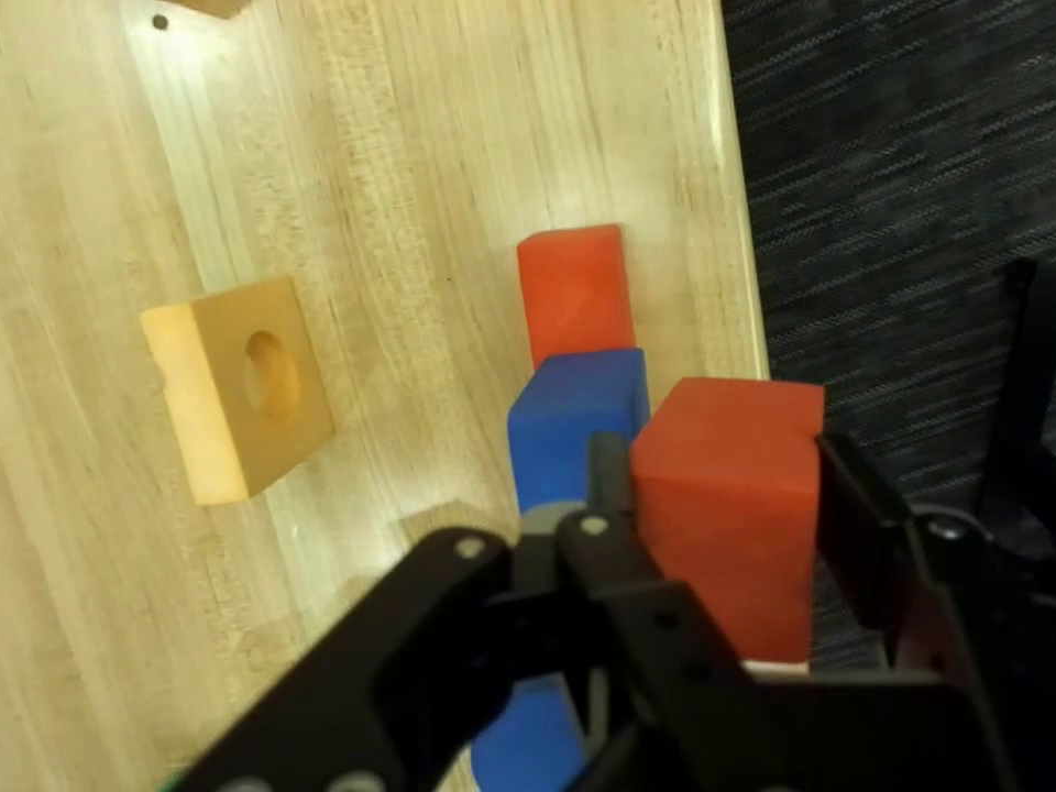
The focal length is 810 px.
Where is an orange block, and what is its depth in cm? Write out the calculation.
Location: (231, 384)
Opposite edges: (214, 294), (271, 484)
Size in the image = √((271 - 214)² + (484 - 294)²) = 198 px
Actual size ≈ 7.4 cm
Depth = focal length × actual size / size in the image = 810 × 7.4 / 198 = 30.3 cm
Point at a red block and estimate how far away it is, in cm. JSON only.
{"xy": [730, 518], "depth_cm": 15.9}
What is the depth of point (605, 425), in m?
0.227
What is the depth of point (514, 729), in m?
0.175
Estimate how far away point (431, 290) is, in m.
0.343
